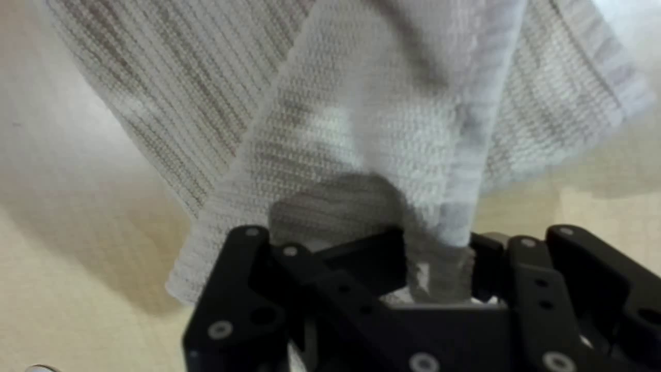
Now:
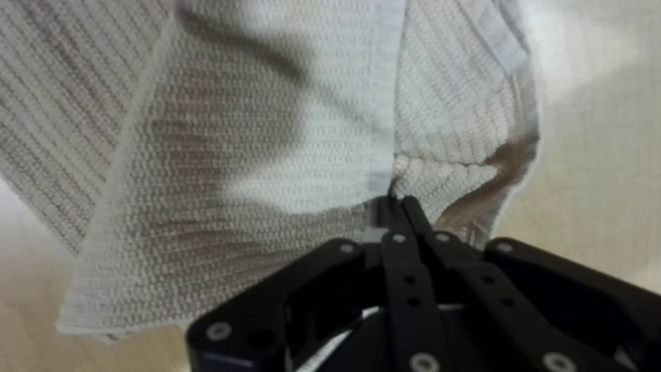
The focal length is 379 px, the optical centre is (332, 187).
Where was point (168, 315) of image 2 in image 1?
hidden
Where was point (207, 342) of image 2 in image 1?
on the gripper
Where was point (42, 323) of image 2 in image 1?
[170, 252]
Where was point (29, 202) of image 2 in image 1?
[164, 158]
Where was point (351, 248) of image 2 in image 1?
on the gripper
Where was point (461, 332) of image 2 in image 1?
on the gripper
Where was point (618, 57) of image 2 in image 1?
out of view
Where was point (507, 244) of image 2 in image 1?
on the gripper
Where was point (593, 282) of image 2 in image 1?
on the gripper
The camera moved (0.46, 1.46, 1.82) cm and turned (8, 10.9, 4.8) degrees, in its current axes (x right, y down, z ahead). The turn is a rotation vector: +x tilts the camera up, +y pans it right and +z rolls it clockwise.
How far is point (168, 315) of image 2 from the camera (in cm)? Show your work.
In image 1: hidden, so can't triangulate
Depth: about 15.7 cm
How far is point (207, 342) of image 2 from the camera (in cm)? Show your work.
In image 1: it moves with the camera, so can't triangulate
Depth: about 8.2 cm
